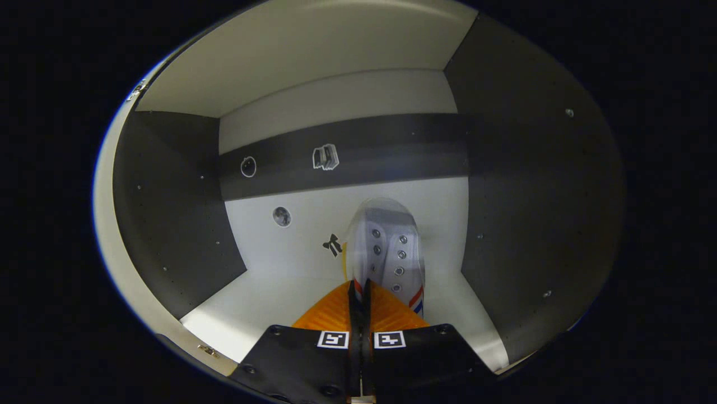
The spot at column 437, row 331 — depth? Report lengths in cm. Tell me briefly.
Answer:
Depth: 6.1 cm.
Which is nearer in depth, the spot at column 349, row 304 or the spot at column 275, row 201? Tell me briefly.
Answer:
The spot at column 349, row 304 is nearer.
What's the camera's distance to the spot at column 284, row 141? Report lengths in cm. Tell me briefly.
Answer:
Roughly 26.7 cm from the viewpoint.
Say the depth of the spot at column 235, row 153. Report lengths in cm. Tell me briefly.
Answer:
The spot at column 235, row 153 sits about 28.3 cm away.
distance from the spot at column 349, row 304 to the spot at column 235, row 153? Report lengths in cm. Tell me briefly.
Answer:
About 36.1 cm apart.
How far is the spot at column 275, row 201 from the spot at column 435, row 91? Report lengths in cm. Tell me briefly.
Answer:
Straight line: 35.7 cm.
How far from the camera would you say the spot at column 435, row 91 is? Report lengths in cm. Tell me briefly.
Answer:
It's roughly 22.1 cm from the lens.
Does the spot at column 219, row 203 lie beyond 10 cm of the camera? (yes/no)
Answer:
Yes
